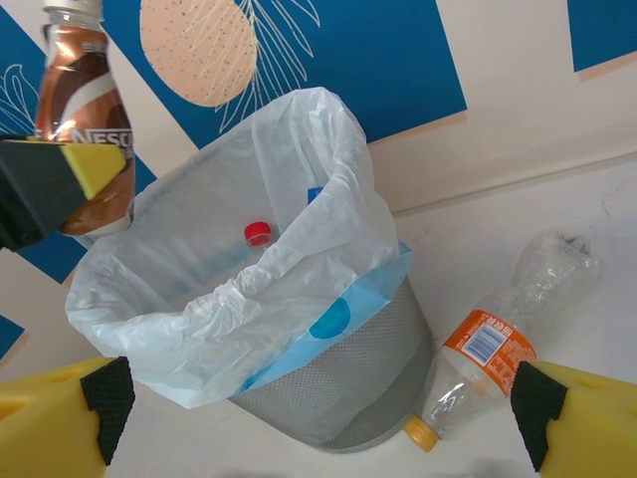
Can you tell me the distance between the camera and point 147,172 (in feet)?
2.38

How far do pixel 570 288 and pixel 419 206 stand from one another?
29.2cm

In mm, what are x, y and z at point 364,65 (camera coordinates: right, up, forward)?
(63, 227, 509)

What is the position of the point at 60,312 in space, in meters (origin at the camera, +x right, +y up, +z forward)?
(-0.529, -0.151, 0.799)

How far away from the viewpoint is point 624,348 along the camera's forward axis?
0.35 m

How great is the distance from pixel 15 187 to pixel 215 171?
225mm

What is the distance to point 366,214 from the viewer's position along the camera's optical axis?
255 mm

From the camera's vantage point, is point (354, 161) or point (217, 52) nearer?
point (354, 161)

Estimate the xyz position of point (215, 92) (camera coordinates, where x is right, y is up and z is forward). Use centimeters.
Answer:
(-15.0, 21.9, 58.0)

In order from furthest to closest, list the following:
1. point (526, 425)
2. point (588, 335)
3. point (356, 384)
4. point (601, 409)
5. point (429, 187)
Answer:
1. point (429, 187)
2. point (588, 335)
3. point (356, 384)
4. point (526, 425)
5. point (601, 409)

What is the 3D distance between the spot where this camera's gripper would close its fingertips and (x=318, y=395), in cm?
24.3

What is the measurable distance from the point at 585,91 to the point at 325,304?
1.510 feet

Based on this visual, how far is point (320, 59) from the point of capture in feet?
1.69

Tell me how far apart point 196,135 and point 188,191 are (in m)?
0.25

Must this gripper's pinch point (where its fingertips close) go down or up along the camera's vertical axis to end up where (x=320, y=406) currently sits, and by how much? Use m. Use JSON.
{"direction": "down", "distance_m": 0.108}

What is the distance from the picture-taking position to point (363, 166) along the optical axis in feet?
0.89

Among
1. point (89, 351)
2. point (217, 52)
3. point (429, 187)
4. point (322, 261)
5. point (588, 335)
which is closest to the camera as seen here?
point (322, 261)

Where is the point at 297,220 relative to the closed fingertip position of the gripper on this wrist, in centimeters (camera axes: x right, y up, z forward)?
(-1.3, 4.5, 13.7)

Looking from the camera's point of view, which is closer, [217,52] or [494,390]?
[494,390]

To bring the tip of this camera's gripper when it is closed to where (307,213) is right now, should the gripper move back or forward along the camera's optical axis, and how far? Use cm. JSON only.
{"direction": "forward", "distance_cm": 13.8}

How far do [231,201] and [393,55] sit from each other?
0.28 meters

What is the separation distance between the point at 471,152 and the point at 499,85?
102 mm

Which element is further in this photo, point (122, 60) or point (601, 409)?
point (122, 60)

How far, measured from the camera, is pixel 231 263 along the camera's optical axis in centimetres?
47.7

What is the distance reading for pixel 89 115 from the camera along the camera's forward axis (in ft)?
0.84

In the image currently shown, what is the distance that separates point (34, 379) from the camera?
0.254 ft

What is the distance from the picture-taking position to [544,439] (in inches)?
3.25
